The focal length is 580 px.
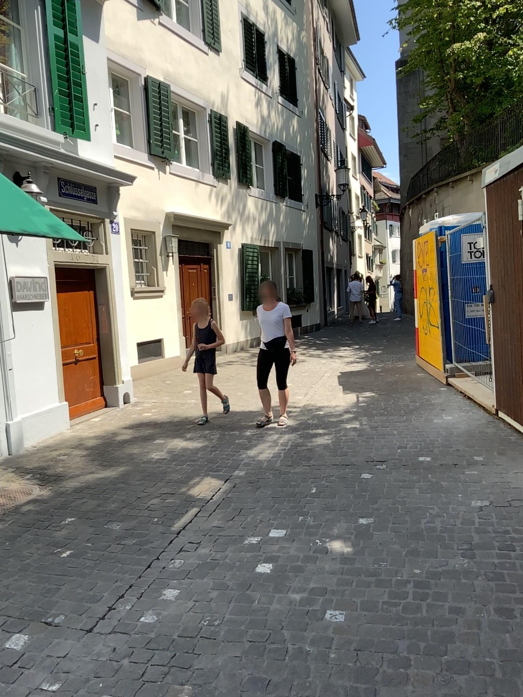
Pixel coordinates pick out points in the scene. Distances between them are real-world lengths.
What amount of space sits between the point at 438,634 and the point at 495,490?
5.75 feet

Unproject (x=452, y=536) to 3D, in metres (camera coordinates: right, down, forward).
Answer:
(1.10, 1.11, 3.38)

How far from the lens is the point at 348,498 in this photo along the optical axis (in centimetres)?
414

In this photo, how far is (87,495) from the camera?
454cm

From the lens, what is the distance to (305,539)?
140 inches

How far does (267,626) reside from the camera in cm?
267

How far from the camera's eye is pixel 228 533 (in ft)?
12.2

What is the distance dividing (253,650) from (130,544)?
139cm

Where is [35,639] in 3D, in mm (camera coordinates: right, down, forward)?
(-1057, 1365, 2705)

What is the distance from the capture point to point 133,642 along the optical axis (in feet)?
8.64

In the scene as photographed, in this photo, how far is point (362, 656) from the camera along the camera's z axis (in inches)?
94.7

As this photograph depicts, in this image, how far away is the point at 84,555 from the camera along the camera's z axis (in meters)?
3.53

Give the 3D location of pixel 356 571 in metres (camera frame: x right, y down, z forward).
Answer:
(0.50, 1.20, 3.09)

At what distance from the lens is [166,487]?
464cm
